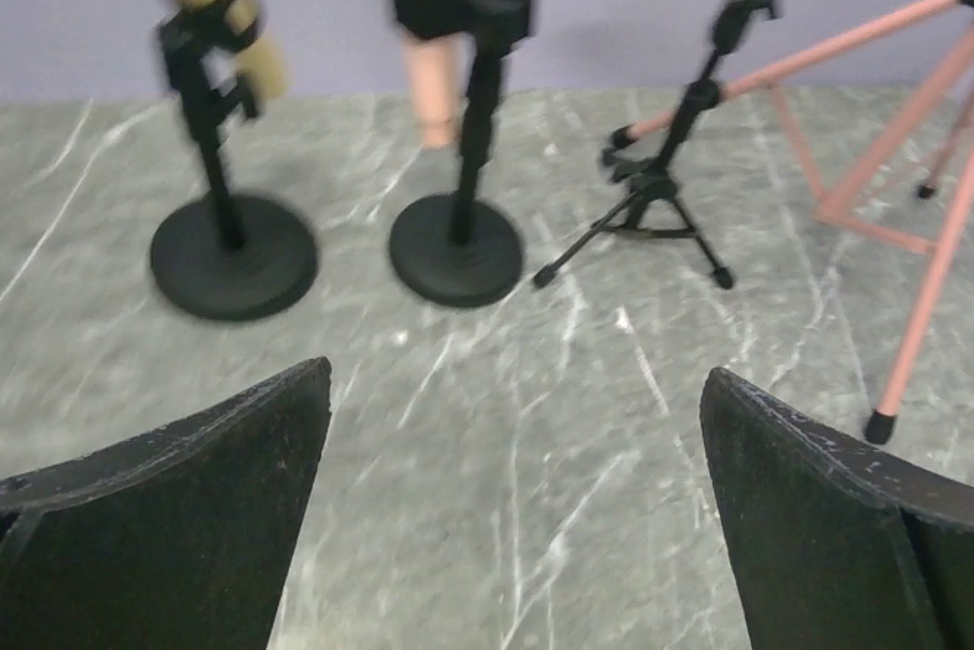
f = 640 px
Robot self-check: advance 40 cm in gripper direction; still short of the shock-mount stand near [232, 253]?

No

Does the black tripod stand near [653, 186] lie left or right of the jaws?

Right

Along the line the hand is pointing, how far ahead of the fingertips does the black tripod stand near [653, 186] lie? A rough figure will do.

30 cm

Test item: indicate whether the shock-mount stand near [232, 253] is located left or right of the gripper.

Left

